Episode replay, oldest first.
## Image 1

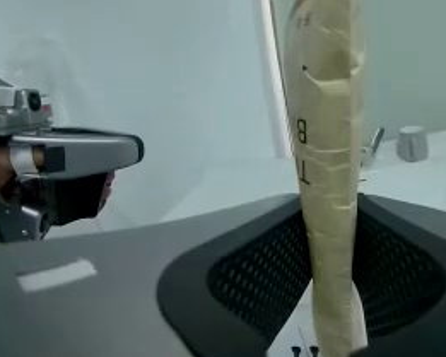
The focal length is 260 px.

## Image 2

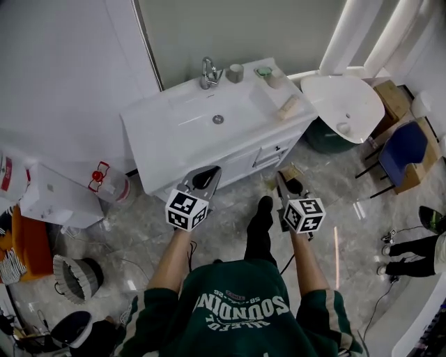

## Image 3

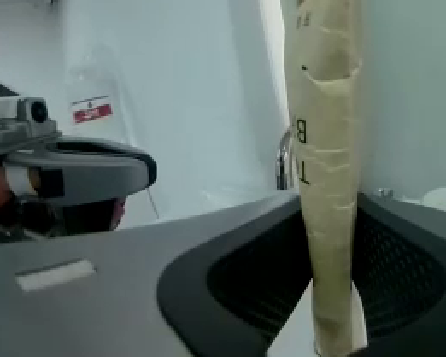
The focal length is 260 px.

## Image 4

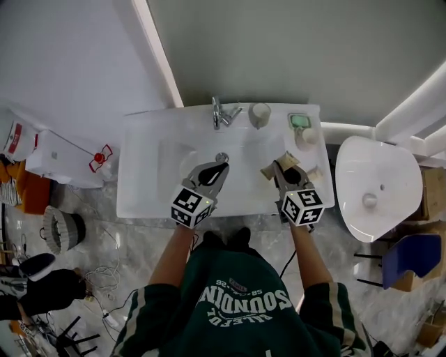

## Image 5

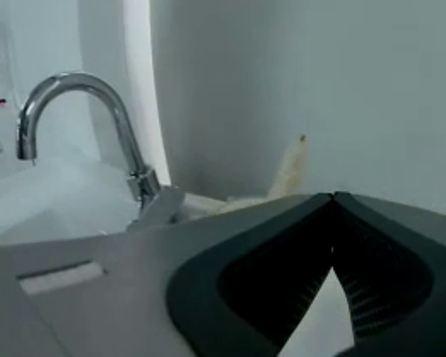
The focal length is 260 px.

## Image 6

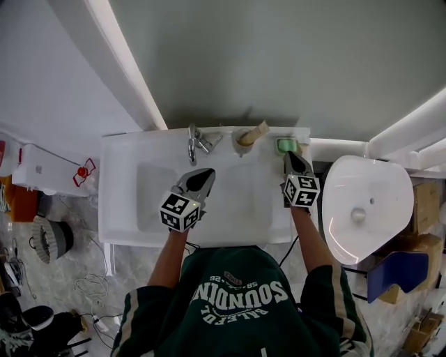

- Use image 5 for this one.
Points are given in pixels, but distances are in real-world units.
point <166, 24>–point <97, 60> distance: 16.5 centimetres
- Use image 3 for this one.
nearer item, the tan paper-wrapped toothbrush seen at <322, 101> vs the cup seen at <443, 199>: the tan paper-wrapped toothbrush
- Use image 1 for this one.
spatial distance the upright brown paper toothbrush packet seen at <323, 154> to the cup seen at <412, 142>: 69.6 centimetres
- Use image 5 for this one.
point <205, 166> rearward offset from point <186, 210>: 19.9 centimetres
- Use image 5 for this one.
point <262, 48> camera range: 41.2 centimetres
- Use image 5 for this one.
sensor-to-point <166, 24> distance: 53.5 centimetres
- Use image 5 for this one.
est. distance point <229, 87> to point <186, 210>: 23.4 centimetres
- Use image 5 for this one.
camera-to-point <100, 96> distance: 33.0 centimetres
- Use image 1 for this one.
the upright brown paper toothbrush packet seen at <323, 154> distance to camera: 7.6 centimetres
